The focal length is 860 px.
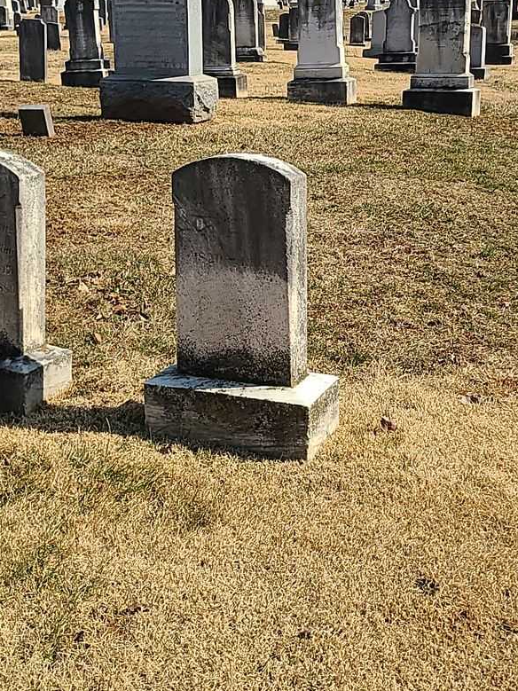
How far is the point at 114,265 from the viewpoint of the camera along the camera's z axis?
7220mm

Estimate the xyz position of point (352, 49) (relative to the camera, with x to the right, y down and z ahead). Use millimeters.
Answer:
(3264, -10322, 29697)

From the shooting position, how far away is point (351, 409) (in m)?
4.88

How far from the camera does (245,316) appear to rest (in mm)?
4353

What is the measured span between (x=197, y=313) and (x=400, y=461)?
127 cm

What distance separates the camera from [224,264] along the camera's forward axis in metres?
4.33

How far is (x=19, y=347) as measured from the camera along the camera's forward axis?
15.6 ft

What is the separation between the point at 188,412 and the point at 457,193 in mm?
6029

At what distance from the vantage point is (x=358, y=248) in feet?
25.8

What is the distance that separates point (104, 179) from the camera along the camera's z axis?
9682 mm

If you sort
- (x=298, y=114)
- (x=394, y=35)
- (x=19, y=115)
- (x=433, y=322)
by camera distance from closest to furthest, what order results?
(x=433, y=322), (x=19, y=115), (x=298, y=114), (x=394, y=35)

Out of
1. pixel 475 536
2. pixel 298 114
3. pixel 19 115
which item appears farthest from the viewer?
pixel 298 114

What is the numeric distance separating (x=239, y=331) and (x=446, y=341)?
2.11 metres

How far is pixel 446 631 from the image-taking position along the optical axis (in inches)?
126

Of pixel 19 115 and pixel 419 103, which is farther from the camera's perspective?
pixel 419 103

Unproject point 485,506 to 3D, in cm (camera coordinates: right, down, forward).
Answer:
(102, 73, 397)

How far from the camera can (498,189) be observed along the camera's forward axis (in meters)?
9.75

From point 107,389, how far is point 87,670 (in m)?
2.33

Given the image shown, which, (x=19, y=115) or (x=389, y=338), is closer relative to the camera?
(x=389, y=338)

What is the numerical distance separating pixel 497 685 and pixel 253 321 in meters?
2.03

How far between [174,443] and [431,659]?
5.93ft

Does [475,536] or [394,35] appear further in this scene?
[394,35]

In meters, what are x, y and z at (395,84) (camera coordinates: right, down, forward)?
(2.99, -5.73, 18.78)
